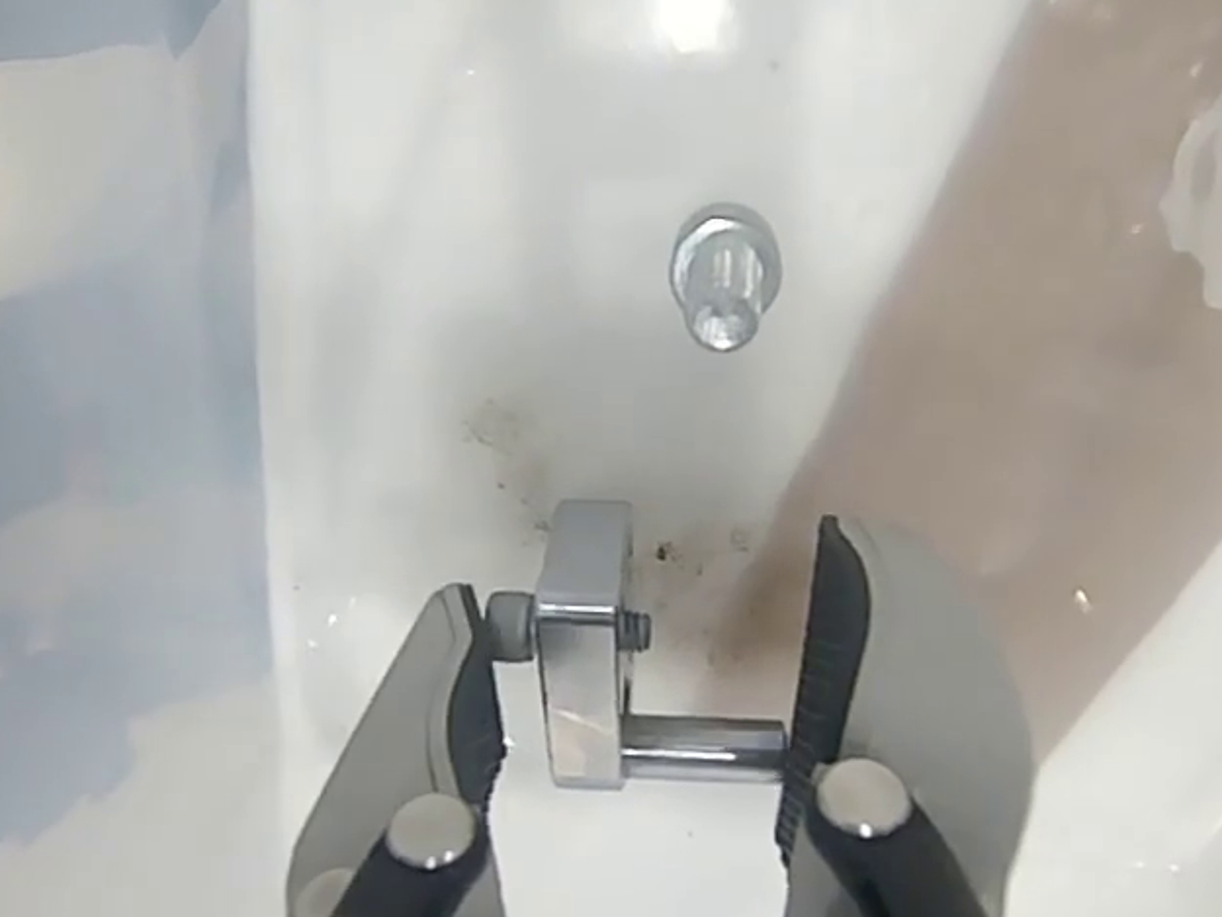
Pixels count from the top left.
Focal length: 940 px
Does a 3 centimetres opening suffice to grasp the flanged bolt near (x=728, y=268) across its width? yes
